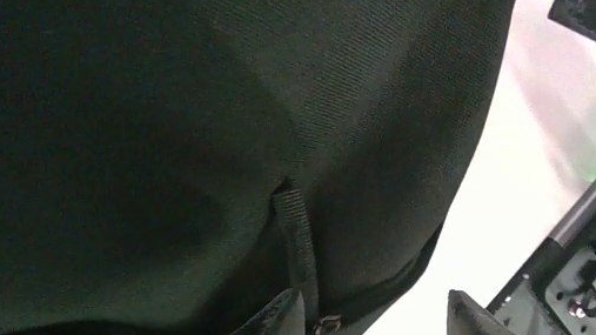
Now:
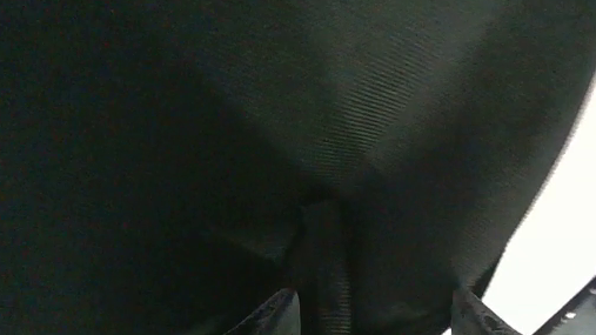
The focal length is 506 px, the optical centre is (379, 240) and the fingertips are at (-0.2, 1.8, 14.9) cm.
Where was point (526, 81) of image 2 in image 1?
[444, 87]
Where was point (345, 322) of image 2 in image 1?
[313, 293]
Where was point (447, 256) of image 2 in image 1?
[396, 231]
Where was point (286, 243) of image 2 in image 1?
[259, 226]
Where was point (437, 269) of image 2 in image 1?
[389, 242]
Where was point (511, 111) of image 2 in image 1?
[436, 110]
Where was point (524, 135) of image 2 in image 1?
[449, 129]
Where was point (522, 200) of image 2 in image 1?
[452, 181]
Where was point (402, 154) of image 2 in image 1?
[351, 149]
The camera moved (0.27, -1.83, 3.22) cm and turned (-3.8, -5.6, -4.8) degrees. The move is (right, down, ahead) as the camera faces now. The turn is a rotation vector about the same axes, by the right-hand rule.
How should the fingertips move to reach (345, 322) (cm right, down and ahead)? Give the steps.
In image 1: (313, 293)
Lens distortion: small
Corrected for the turn = (313, 293) rotated by (3.8, 5.6, 4.8) degrees = (360, 255)
Parallax in y = 255 - 322 = -67 px
Pixels from centre = 255 - 240 = 15 px
Depth = (focal length * move down - pixels from centre * move ahead) / parallax = (506 * (-1.83) - 15 * 3.22) / (-67) = (-925.98 - 48.3) / (-67) = -974.28 / (-67) = 14.5 cm
Right of the camera = (x - centre x) * depth / focal length = (345 - 379) * 14.5 / 506 = -1.0 cm
Down from the camera = (y - centre y) * depth / focal length = (322 - 240) * 14.5 / 506 = 2.3 cm
From the fingertips = (right, down, depth) - fingertips = (-1.0, 2.3, 14.5) - (-0.2, 1.8, 14.9) = (-0.8, 0.5, -0.4) cm
If I closed now, would that point be between the fingertips? yes
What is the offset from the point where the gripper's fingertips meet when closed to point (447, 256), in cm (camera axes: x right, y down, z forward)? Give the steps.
In image 1: (396, 231)
Lens distortion: small
Corrected for the turn = (396, 231) rotated by (3.8, 5.6, 4.8) degrees = (448, 201)
Parallax in y = 201 - 256 = -55 px
Pixels from centre = 201 - 240 = -39 px
Depth = (focal length * move down - pixels from centre * move ahead) / parallax = (506 * (-1.83) - (-39) * 3.22) / (-55) = (-925.98 - (-125.58)) / (-55) = -800.4 / (-55) = 14.6 cm
Right of the camera = (x - centre x) * depth / focal length = (447 - 379) * 14.6 / 506 = 2.0 cm
Down from the camera = (y - centre y) * depth / focal length = (256 - 240) * 14.6 / 506 = 0.5 cm
From the fingertips = (right, down, depth) - fingertips = (2.0, 0.5, 14.6) - (-0.2, 1.8, 14.9) = (2.2, -1.3, -0.3) cm
If I closed now, would that point be between the fingertips? maybe
